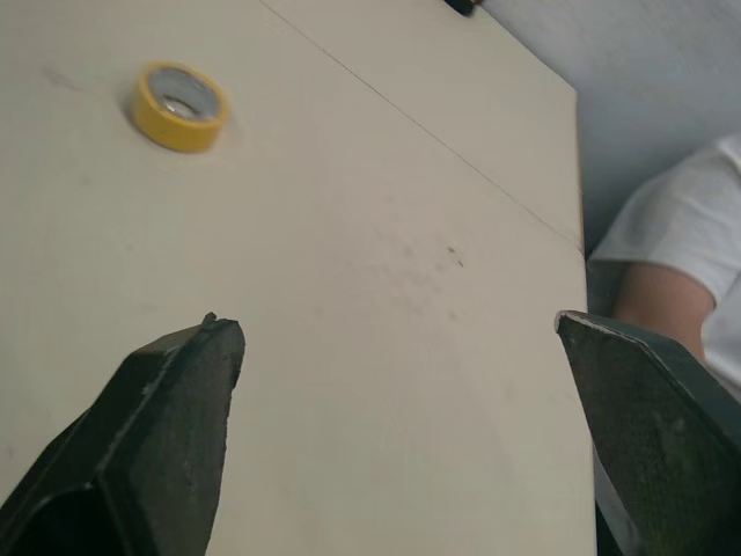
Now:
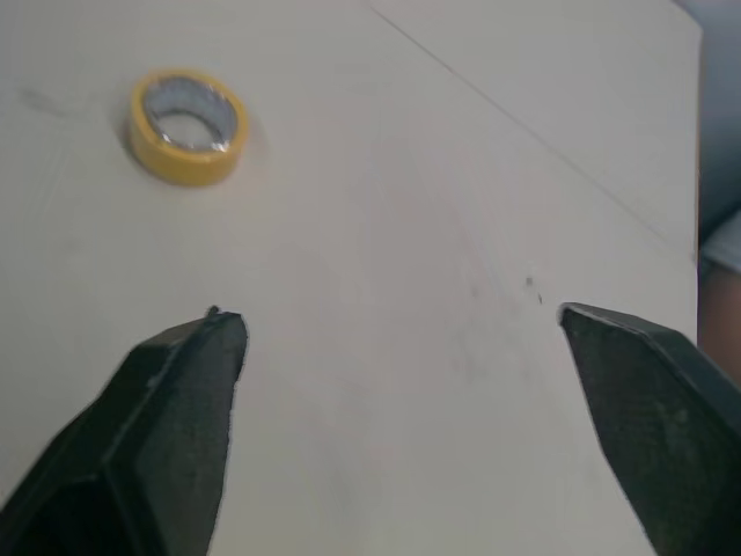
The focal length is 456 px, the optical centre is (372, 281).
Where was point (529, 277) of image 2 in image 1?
[451, 247]
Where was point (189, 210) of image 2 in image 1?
[180, 167]
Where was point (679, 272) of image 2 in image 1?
[569, 258]
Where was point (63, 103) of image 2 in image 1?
[77, 81]
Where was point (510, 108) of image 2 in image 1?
[429, 128]
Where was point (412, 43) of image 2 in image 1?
[350, 74]
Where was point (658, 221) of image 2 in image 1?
[550, 221]
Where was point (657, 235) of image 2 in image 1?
[550, 230]
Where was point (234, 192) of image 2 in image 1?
[215, 159]
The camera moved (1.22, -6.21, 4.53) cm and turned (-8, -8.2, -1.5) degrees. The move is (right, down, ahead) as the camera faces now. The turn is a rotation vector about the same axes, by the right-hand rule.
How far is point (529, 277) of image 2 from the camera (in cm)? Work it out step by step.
Same point in image 1: (451, 247)
Lens distortion: small
With the camera's turn undone = (451, 247) rotated by (8, 8.2, 1.5) degrees = (525, 182)
Shift in y = 182 - 277 = -95 px
Pixels from centre = 182 - 281 = -99 px
Depth = (focal length * move down - pixels from centre * move ahead) / shift = (456 * (-6.21) - (-99) * 4.53) / (-95) = (-2831.76 - (-448.47)) / (-95) = -2383.29 / (-95) = 25.1 cm
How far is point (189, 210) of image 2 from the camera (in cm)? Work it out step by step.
Same point in image 1: (180, 167)
Lens distortion: small
With the camera's turn undone = (180, 167) rotated by (8, 8.2, 1.5) degrees = (250, 100)
Shift in y = 100 - 210 = -110 px
Pixels from centre = 100 - 281 = -181 px
Depth = (focal length * move down - pixels from centre * move ahead) / shift = (456 * (-6.21) - (-181) * 4.53) / (-110) = (-2831.76 - (-819.93)) / (-110) = -2011.83 / (-110) = 18.3 cm
